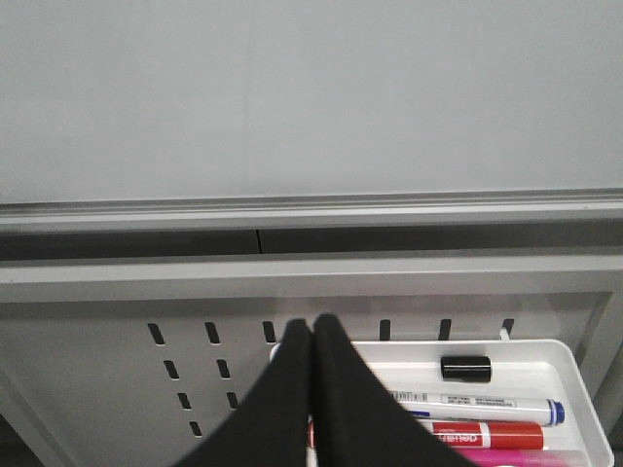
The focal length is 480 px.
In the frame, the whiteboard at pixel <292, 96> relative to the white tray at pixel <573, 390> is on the left.
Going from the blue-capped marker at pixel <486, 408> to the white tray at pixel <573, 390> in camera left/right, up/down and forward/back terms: 59 mm to the right, 8 mm up and 7 mm forward.
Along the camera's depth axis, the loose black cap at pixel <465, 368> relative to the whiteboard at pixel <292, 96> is farther.
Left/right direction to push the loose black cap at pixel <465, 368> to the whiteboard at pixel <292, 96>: left.
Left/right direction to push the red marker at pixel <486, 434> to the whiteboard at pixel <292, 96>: left.
